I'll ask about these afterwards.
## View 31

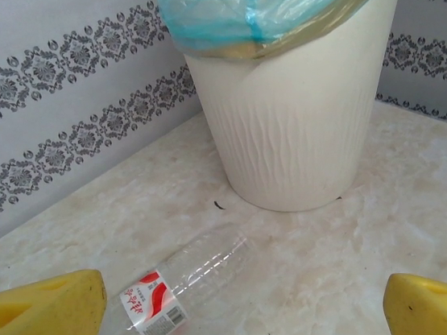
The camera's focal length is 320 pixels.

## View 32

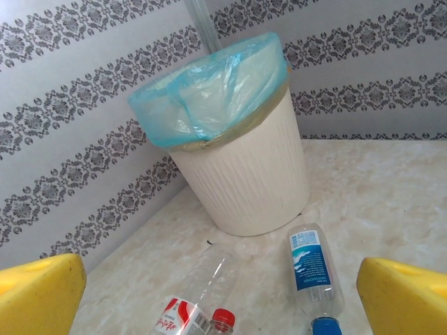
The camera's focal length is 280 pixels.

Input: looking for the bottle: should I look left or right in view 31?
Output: left
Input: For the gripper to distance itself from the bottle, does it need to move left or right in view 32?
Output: left
